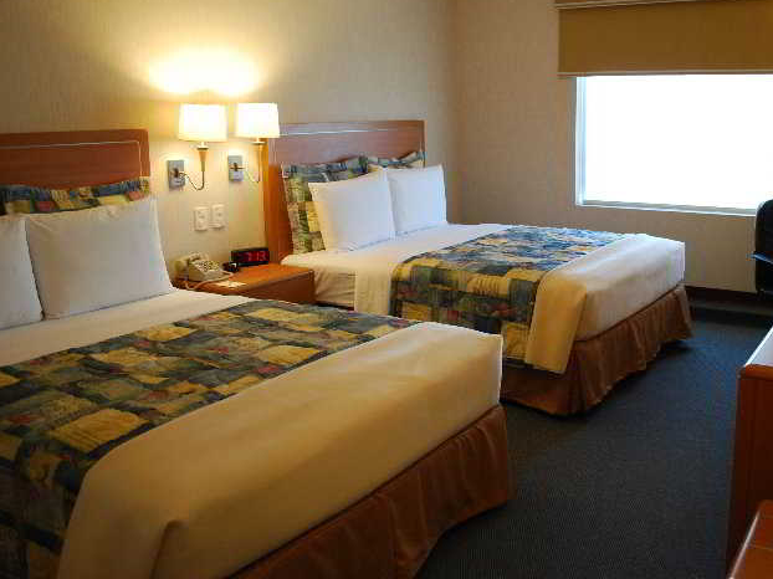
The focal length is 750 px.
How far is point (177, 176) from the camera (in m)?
3.557
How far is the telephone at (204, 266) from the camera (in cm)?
373.5
